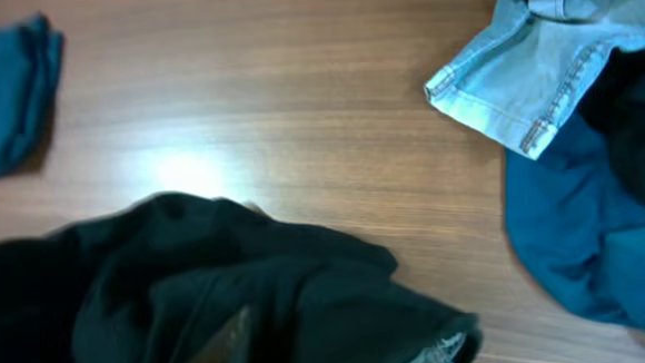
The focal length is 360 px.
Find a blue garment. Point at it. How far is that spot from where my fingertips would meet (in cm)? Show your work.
Where the fingertips would meet: at (320, 323), depth ≈ 9.5 cm
Blue garment: at (15, 54), depth ≈ 54.3 cm
Ahead = object depth - fingertip depth = 54.3 - 9.5 = 44.8 cm
Right of the fingertips ≈ -46.5 cm
Down from the fingertips ≈ -24.2 cm
Total distance = sqrt(ahead^2 + right^2 + down^2) = sqrt(44.8^2 + (-46.5)^2 + (-24.2)^2) = 69.0 cm
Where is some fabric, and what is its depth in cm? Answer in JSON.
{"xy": [510, 87], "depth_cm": 39.1}
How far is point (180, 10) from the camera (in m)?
0.54
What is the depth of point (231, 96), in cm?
49.4
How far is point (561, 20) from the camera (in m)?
0.38
